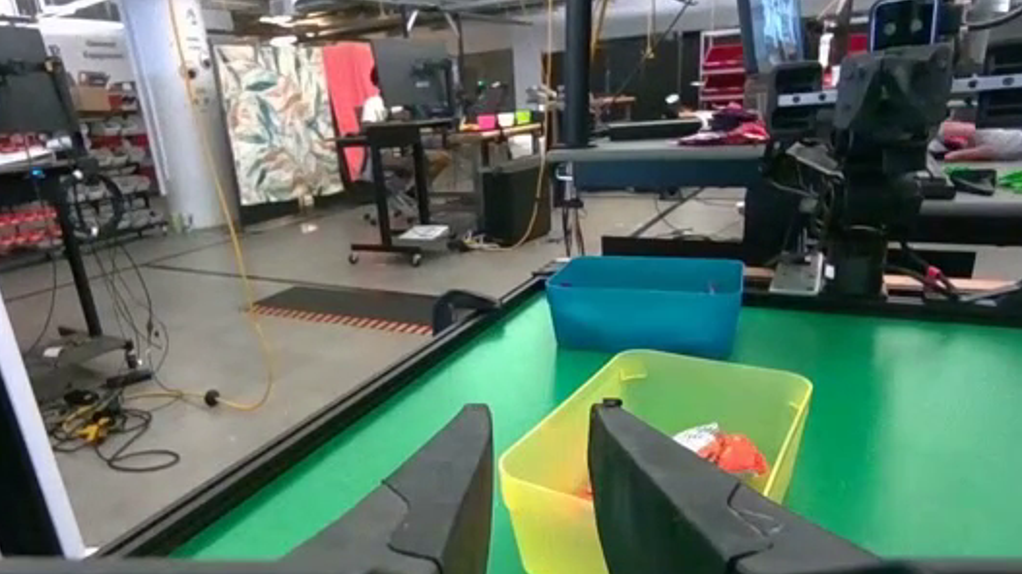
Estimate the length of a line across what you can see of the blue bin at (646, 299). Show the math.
Physical size ≈ 17.7 cm
Edge pixels: (546, 300), (740, 310)
Apparent size = √((740 − 546)² + (310 − 300)²) = 194 px
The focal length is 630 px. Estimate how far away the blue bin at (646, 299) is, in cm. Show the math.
Distance from the camera = focal length × physical size ÷ apparent size = 630 × 17.7 ÷ 194 = 57.5 cm
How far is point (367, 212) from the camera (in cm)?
556.0
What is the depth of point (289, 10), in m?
5.357
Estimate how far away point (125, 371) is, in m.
2.937
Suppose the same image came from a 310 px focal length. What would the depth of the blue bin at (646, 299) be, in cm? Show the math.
Distance from the camera = focal length × physical size ÷ apparent size = 310 × 17.7 ÷ 194 = 28.3 cm
